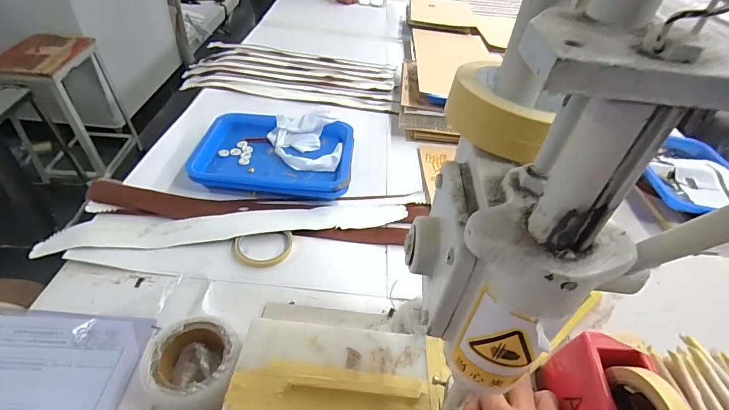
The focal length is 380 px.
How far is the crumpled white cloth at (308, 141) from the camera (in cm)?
75.7
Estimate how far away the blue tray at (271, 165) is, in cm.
74.0
